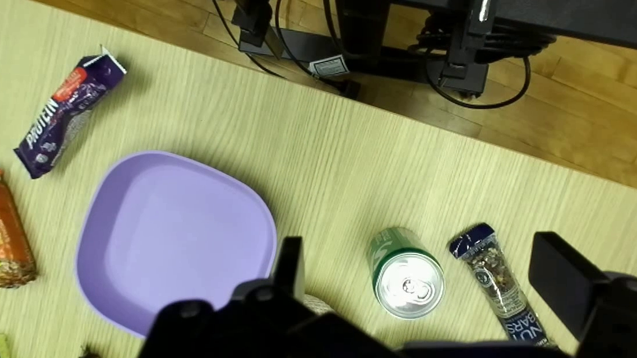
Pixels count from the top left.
- Could you figure out which of the green soda can and the purple protein bar located at (71, 113) is farther away?
A: the green soda can
B: the purple protein bar
- B
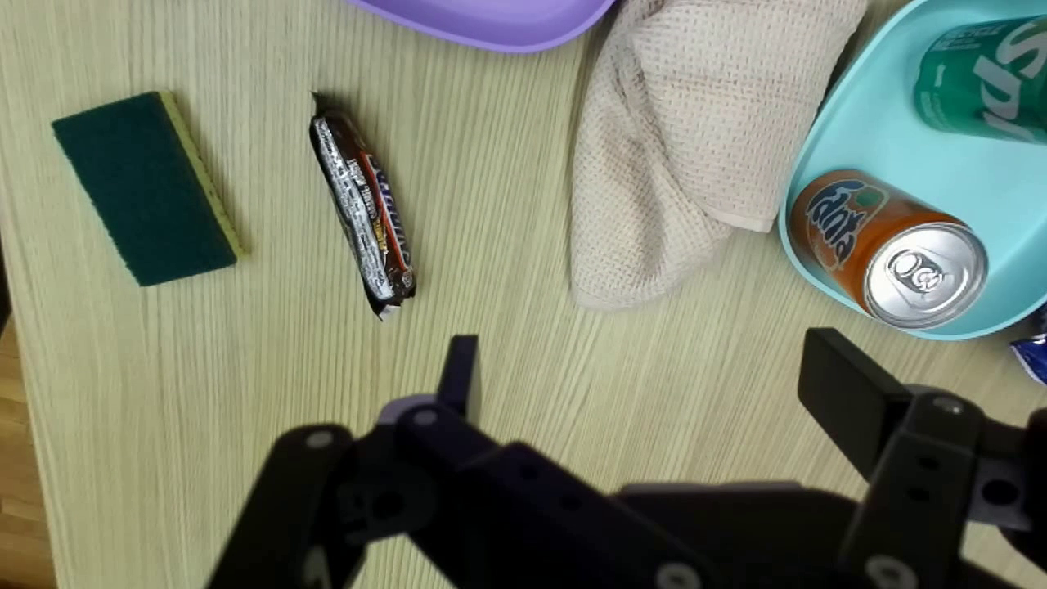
- Could you figure out which of the crumpled beige cloth and the teal dish is farther away?
A: the crumpled beige cloth
B: the teal dish
- B
